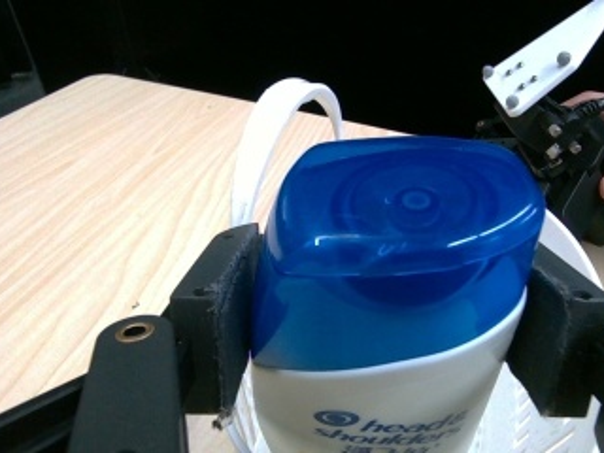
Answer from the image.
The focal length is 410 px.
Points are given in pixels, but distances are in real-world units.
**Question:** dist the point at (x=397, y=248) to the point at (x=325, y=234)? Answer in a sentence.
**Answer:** Going straight from the point at (x=397, y=248) to the point at (x=325, y=234) covers 1.2 centimeters.

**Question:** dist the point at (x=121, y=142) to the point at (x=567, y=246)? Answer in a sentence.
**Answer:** Going straight from the point at (x=121, y=142) to the point at (x=567, y=246) covers 37.1 centimeters.

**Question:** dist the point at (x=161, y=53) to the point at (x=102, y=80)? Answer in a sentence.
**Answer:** Going straight from the point at (x=161, y=53) to the point at (x=102, y=80) covers 85.6 centimeters.

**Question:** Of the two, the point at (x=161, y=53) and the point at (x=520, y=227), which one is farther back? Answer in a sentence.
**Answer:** Of the point at (x=161, y=53) and the point at (x=520, y=227), the more remote from the camera is the point at (x=161, y=53).

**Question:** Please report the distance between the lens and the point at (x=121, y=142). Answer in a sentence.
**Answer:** The estimated depth of the point at (x=121, y=142) from the camera is 39.3 centimeters.

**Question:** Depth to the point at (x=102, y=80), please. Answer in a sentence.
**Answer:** The point at (x=102, y=80) has a depth from the camera of 48.9 centimeters.

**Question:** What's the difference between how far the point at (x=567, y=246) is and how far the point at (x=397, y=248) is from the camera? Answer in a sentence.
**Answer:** The difference in camera distance, the point at (x=567, y=246) minus the point at (x=397, y=248), is 9.7 centimeters.

